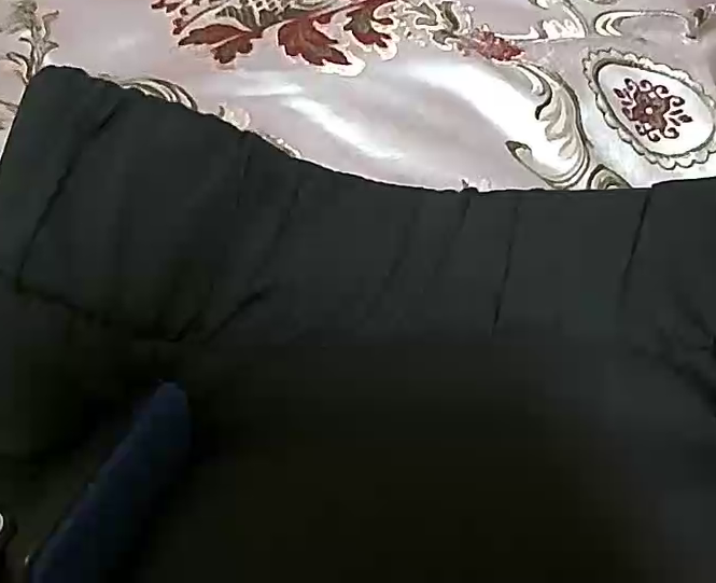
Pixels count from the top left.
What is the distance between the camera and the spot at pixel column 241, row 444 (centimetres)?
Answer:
Approx. 12.0 centimetres
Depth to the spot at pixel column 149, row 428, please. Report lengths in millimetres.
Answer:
Approx. 106 millimetres
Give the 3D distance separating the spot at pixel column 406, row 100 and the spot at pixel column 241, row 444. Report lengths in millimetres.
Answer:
Approx. 163 millimetres
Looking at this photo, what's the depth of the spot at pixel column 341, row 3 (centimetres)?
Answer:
Approx. 28.1 centimetres
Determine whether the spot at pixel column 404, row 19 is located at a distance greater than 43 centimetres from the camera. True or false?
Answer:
False
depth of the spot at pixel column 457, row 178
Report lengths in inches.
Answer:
Approx. 9.1 inches
